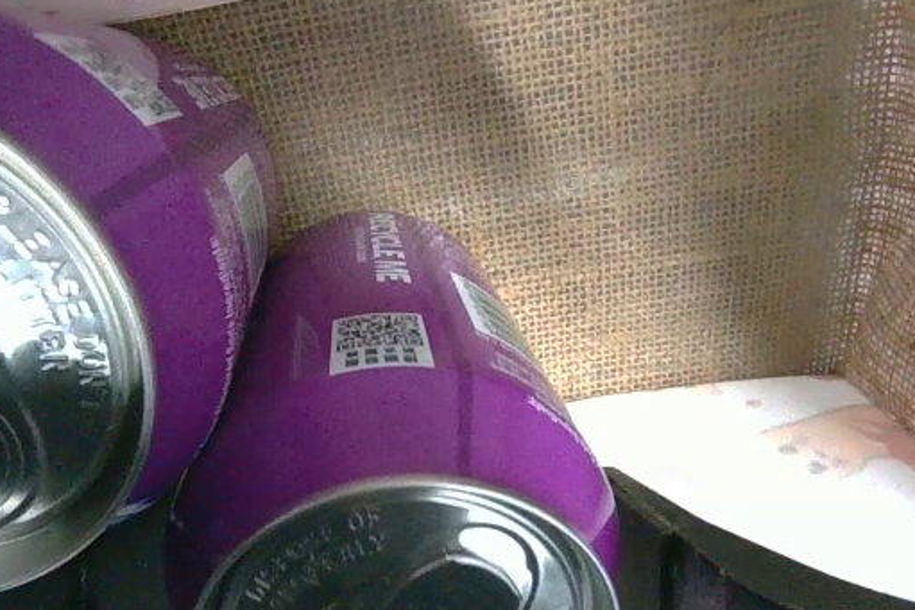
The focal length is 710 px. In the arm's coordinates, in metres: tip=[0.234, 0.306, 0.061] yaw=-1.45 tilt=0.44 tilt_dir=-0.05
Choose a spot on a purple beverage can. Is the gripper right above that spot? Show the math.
Purple beverage can: at (407, 505)
Spot straight below the gripper: (405, 469)
Error right in the image ~ -0.004 m
Error up in the image ~ 0.036 m (measured parallel to the ground, though from here the point appears below the landing spot)
Image right, in the arm's axes = (cos(yaw), sin(yaw)) = (cos(-1.45), sin(-1.45)) = (0.121, -0.993)
Image up, in the arm's axes = (-sin(yaw), cos(yaw)) = (0.993, 0.121)
Move = error right * image right + error up * image up = -0.004 * (0.121, -0.993) + 0.036 * (0.993, 0.121) = (0.035, 0.008) m
Goal = tip + move = (0.234, 0.306) + (0.035, 0.008) = (0.269, 0.314) m
Length of the move = sqrt(0.035**2 + 0.008**2) = 0.036 m
Lined up (within 0.02 m)? 0.036 >= 0.02, so no
